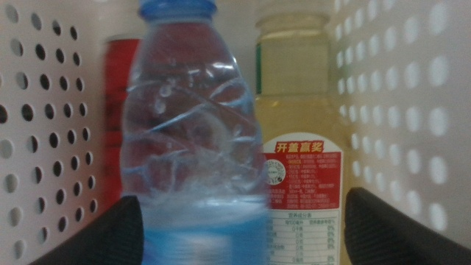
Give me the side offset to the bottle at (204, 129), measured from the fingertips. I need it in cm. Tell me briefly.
2.0 cm left.

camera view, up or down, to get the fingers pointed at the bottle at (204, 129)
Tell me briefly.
Should be up.

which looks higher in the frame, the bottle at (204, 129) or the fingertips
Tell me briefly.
In the frame, the bottle at (204, 129) appears higher than the fingertips.

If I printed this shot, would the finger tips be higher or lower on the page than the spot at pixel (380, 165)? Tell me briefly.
The finger tips are lower in the shot.

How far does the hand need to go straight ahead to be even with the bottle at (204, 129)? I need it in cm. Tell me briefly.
Approximately 6.4 cm.

